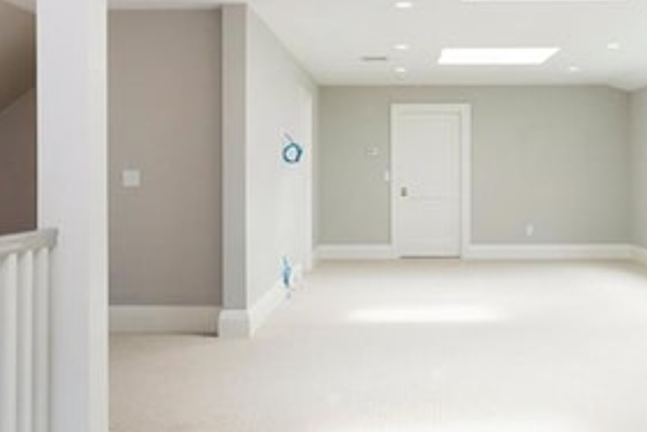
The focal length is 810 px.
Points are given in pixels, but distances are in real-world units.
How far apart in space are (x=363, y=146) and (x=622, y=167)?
3290 millimetres

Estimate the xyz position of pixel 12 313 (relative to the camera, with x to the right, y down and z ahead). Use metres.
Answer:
(-0.89, 0.28, 2.43)

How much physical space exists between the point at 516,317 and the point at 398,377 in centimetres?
204

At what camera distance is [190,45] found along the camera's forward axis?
5731 millimetres

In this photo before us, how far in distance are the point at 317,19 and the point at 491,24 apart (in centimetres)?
133

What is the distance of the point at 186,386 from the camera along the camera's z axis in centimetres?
427

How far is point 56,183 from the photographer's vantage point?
2.74m

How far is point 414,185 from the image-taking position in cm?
1028

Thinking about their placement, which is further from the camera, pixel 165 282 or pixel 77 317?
pixel 165 282

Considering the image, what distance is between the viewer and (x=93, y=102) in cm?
275

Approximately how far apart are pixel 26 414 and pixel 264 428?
123cm

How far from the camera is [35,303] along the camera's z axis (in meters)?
2.61

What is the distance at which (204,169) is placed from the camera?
5762mm

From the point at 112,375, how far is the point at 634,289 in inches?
195

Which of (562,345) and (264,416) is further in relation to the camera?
(562,345)

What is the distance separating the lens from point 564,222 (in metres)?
10.1

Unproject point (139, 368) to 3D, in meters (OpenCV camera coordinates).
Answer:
(-1.02, 0.85, 4.69)

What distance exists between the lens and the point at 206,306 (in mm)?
5786

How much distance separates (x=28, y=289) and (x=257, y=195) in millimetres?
3503

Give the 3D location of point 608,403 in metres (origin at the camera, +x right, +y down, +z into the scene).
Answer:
(1.36, 0.89, 3.81)

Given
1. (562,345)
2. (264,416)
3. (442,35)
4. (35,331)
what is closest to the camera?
(35,331)

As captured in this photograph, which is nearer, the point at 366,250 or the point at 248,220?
the point at 248,220

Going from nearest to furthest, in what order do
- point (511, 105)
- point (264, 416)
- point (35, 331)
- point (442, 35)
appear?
1. point (35, 331)
2. point (264, 416)
3. point (442, 35)
4. point (511, 105)
